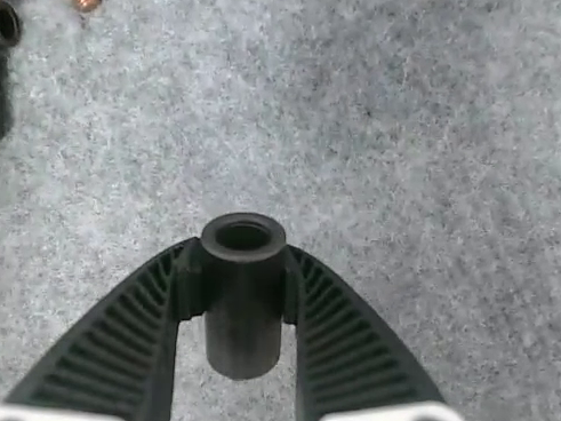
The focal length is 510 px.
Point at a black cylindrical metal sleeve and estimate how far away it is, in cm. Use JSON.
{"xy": [237, 307], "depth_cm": 11.8}
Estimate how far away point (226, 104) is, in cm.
20.3
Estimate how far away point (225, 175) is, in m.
0.20
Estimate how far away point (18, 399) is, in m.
0.08
